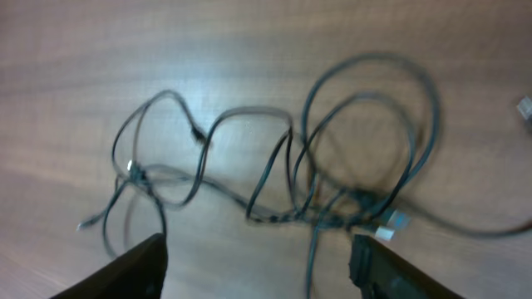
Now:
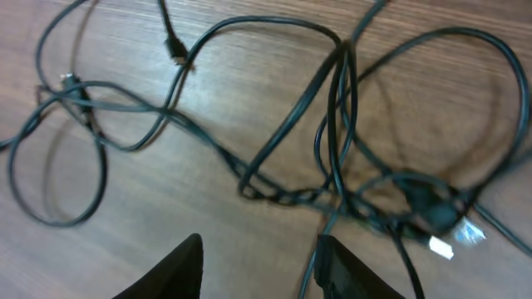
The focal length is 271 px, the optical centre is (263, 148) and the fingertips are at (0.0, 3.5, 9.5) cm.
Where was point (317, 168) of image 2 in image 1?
[299, 195]
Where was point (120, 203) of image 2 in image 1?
[178, 243]
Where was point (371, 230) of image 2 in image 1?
[339, 229]
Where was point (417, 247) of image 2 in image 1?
[370, 236]
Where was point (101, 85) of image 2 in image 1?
[155, 167]
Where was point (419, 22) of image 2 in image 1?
[343, 92]
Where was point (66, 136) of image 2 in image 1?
[136, 205]
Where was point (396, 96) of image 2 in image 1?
[341, 139]
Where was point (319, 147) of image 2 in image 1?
[295, 182]
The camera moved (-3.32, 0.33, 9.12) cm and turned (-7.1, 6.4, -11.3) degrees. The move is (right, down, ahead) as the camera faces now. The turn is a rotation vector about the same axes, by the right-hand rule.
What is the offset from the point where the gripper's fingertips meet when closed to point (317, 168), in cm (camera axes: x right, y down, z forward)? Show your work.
Same point in image 1: (299, 195)
Lens distortion: small
Corrected for the turn = (299, 195) rotated by (7.1, -6.4, 11.3) degrees = (262, 164)
Disparity in x = 262 − 317 = -55 px
Pixels from centre = 262 − 263 = -1 px
Depth = (focal length × move right − pixels from centre × move ahead) / disparity = (271 × (-3.32) − (-1) × 9.12) / (-55) = (-899.72 − (-9.12)) / (-55) = -890.6 / (-55) = 16.2 cm
Right of the camera = (x − centre x) × depth / focal length = (317 − 263) × 16.2 / 271 = 3.2 cm
Down from the camera = (y − centre y) × depth / focal length = (168 − 148) × 16.2 / 271 = 1.2 cm
Offset = (right, down, depth) − fingertips = (3.2, 1.2, 16.2) − (0.0, 3.5, 9.5) = (3.2, -2.3, 6.7) cm
If I closed now, would that point be between the fingertips? no
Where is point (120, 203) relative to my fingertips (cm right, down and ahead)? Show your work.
Same point in image 1: (178, 243)
Lens distortion: small
Corrected for the turn = (178, 243) rotated by (7.1, -6.4, 11.3) degrees = (133, 189)
Disparity in y = 189 − 203 = -14 px
Pixels from centre = 189 − 148 = 41 px
Depth = (focal length × move down − pixels from centre × move ahead) / disparity = (271 × 0.33 − 41 × 9.12) / (-14) = (89.43 − 373.92) / (-14) = -284.49 / (-14) = 20.3 cm
Right of the camera = (x − centre x) × depth / focal length = (120 − 263) × 20.3 / 271 = -10.7 cm
Down from the camera = (y − centre y) × depth / focal length = (203 − 148) × 20.3 / 271 = 4.1 cm
Offset = (right, down, depth) − fingertips = (-10.7, 4.1, 20.3) − (0.0, 3.5, 9.5) = (-10.7, 0.6, 10.8) cm
If I closed now, would that point be between the fingertips? no
